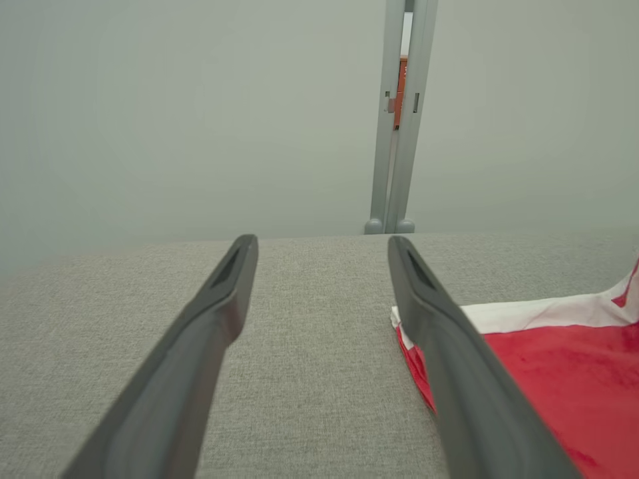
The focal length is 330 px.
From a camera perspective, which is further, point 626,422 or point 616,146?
point 616,146

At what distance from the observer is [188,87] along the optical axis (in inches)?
21.88

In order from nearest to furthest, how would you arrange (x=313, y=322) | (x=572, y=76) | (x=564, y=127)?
(x=313, y=322), (x=572, y=76), (x=564, y=127)

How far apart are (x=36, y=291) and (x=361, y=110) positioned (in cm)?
54.5

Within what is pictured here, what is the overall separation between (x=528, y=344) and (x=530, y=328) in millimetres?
19

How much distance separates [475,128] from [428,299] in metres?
0.64

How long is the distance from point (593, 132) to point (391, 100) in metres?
0.42

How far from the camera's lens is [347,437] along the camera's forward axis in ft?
0.61

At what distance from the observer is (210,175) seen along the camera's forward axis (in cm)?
63.9

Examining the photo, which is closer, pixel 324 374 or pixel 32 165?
pixel 324 374

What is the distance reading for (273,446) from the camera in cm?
18.1

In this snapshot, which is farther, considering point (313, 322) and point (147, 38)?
point (147, 38)

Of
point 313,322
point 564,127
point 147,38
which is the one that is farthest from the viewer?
point 564,127

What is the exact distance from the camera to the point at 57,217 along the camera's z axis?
66.0 centimetres

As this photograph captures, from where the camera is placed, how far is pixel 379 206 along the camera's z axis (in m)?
0.70

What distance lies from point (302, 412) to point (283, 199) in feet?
1.70

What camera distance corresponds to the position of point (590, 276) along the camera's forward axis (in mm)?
319

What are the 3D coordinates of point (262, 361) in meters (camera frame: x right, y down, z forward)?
(-0.040, 0.085, 0.228)

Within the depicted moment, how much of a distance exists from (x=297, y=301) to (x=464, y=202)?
0.55 metres

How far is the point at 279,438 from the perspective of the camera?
0.18 m

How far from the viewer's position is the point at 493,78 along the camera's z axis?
1.881ft

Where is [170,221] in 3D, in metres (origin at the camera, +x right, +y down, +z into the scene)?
(-0.319, -0.038, 0.683)

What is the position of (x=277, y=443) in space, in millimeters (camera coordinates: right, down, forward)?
(-24, 114, 183)
